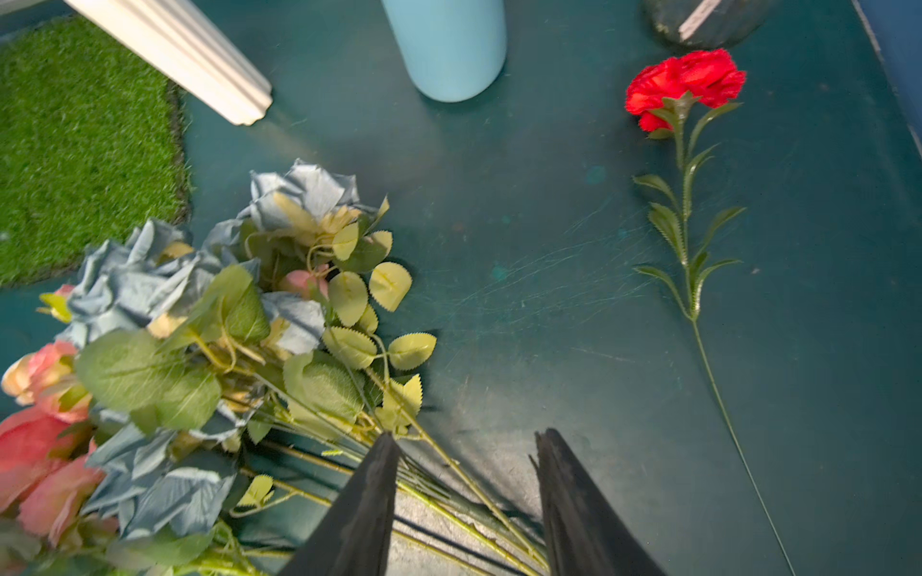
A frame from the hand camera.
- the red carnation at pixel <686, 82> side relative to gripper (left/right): right
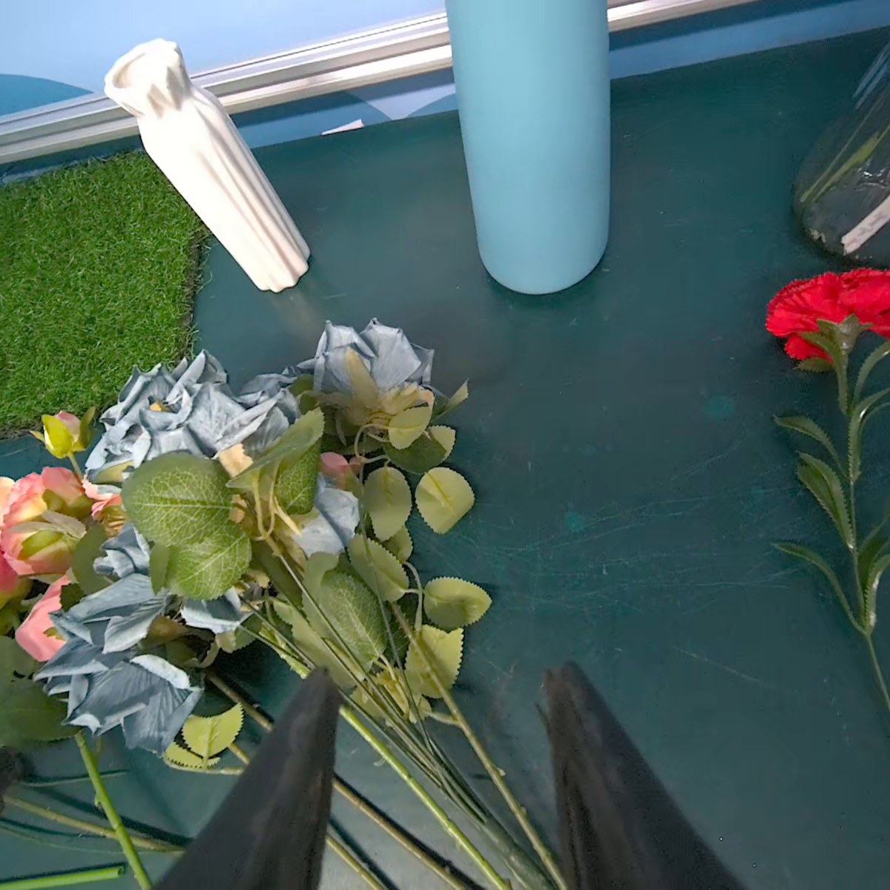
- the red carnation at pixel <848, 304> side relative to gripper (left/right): right
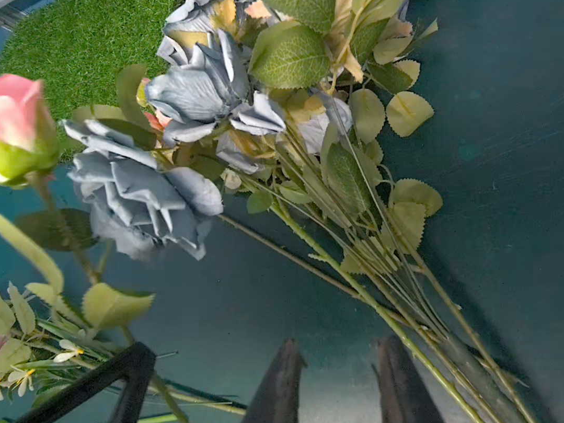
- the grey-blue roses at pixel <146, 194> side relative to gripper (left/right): left
